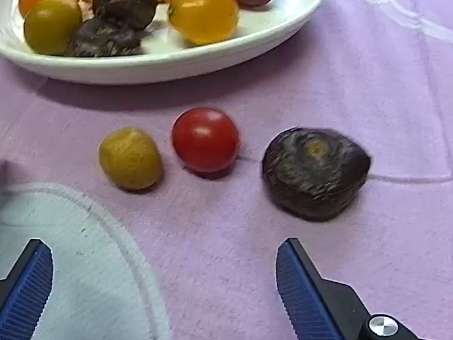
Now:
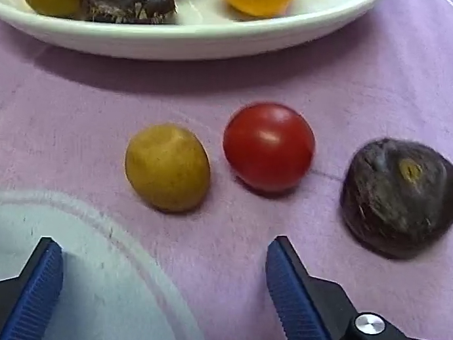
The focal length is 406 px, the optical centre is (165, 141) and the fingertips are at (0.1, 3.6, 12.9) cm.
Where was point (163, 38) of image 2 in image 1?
[130, 65]
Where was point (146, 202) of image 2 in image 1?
[116, 185]
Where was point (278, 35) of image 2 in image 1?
[218, 56]
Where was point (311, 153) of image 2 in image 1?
[236, 142]
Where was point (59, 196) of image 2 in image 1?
[53, 185]
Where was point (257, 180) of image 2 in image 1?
[196, 165]
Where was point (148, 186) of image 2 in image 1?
[113, 171]
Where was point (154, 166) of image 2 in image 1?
[116, 155]
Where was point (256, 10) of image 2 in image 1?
[202, 40]
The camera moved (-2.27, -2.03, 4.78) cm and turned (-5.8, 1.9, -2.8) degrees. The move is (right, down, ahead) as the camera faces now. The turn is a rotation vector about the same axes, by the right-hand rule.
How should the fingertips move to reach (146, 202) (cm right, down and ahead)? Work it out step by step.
Match in image 1: (116, 185)
Lens distortion: small
With the camera's turn undone = (116, 185) rotated by (5.8, -1.9, 2.8) degrees = (101, 141)
Disparity in y = 141 − 202 = -61 px
Pixels from centre = 141 − 141 = 0 px
Depth = (focal length × move down − pixels from centre × move ahead) / disparity = (406 × (-2.03) − 0 × 4.78) / (-61) = (-824.18 − 0) / (-61) = -824.18 / (-61) = 13.5 cm
Right of the camera = (x − centre x) × depth / focal length = (146 − 165) × 13.5 / 406 = -0.6 cm
Down from the camera = (y − centre y) × depth / focal length = (202 − 141) × 13.5 / 406 = 2.0 cm
Offset = (right, down, depth) − fingertips = (-0.6, 2.0, 13.5) − (0.1, 3.6, 12.9) = (-0.7, -1.6, 0.6) cm
Would closing now pinch that exact spot? maybe
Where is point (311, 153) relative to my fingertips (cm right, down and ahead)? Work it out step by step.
Match in image 1: (236, 142)
Lens distortion: small
With the camera's turn undone = (236, 142) rotated by (5.8, -1.9, 2.8) degrees = (223, 104)
Disparity in x = 223 − 311 = -88 px
Pixels from centre = 223 − 165 = 58 px
Depth = (focal length × move right − pixels from centre × move ahead) / disparity = (406 × (-2.27) − 58 × 4.78) / (-88) = (-921.62 − 277.24) / (-88) = -1198.86 / (-88) = 13.6 cm
Right of the camera ≈ 5.1 cm
Down from the camera ≈ 0.4 cm
Offset = (right, down, depth) − fingertips = (5.1, 0.4, 13.6) − (0.1, 3.6, 12.9) = (5.0, -3.2, 0.7) cm
Would closing now pinch that exact spot? no
